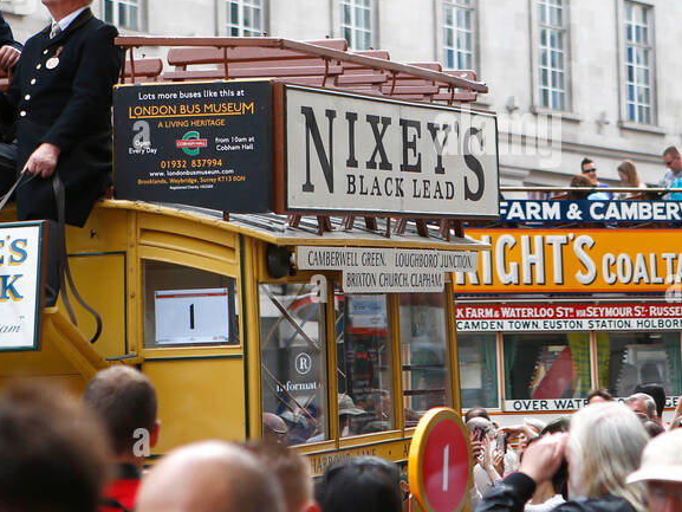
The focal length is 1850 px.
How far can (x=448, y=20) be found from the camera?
35.9 m

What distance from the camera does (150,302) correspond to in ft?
32.8

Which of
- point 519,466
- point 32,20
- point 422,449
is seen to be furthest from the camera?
point 32,20

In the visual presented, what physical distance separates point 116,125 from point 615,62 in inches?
1179

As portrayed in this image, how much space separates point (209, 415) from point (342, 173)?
5.36ft

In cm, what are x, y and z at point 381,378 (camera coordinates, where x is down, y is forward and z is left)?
(73, 1113, -24)

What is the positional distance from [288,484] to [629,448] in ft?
6.17

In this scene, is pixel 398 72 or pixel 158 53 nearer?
pixel 398 72

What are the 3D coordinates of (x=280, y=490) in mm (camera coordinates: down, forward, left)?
(499, 3998, 127)

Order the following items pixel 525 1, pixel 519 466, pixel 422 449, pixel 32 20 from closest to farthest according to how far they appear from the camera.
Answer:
pixel 519 466 < pixel 422 449 < pixel 32 20 < pixel 525 1

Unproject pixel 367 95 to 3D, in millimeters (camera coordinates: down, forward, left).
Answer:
(-1016, 11711, -163)

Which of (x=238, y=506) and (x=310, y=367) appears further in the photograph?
(x=310, y=367)

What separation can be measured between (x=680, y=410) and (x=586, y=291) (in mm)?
5639

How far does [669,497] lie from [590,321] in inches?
647

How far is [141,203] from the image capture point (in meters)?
9.91

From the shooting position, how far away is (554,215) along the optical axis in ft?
69.3

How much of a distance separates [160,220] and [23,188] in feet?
2.37

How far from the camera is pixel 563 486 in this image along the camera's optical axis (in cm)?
782

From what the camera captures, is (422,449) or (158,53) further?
(158,53)

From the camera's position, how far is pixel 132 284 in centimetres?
988

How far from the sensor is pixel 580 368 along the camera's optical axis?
21042mm

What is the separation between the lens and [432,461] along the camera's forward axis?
9.38m

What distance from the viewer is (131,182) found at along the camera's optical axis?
395 inches
